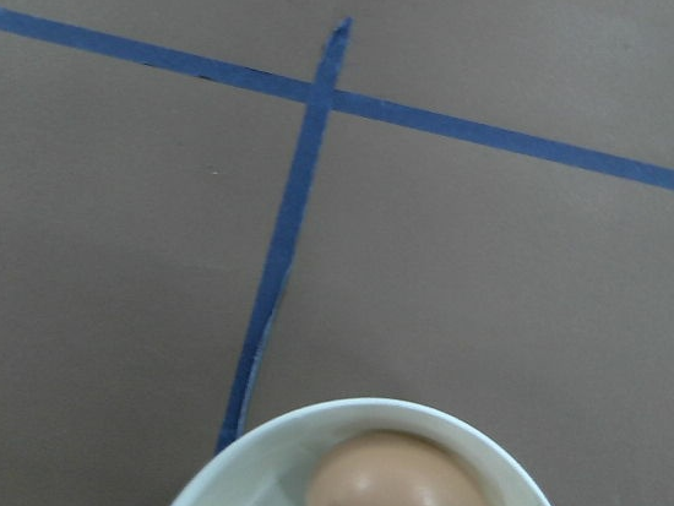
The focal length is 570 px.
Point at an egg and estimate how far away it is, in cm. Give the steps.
Location: (384, 484)
Edges: (310, 483), (478, 483)
Span in pixels = 478 - 310 = 168 px
Real span ≈ 5.1 cm
Depth = focal length * real span / span in pixels = 570 * 5.1 / 168 = 17.3 cm
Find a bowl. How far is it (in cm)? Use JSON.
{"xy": [248, 493], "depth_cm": 18.0}
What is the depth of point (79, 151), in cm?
21.9
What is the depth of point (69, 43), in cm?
23.1
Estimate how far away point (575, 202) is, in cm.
24.4
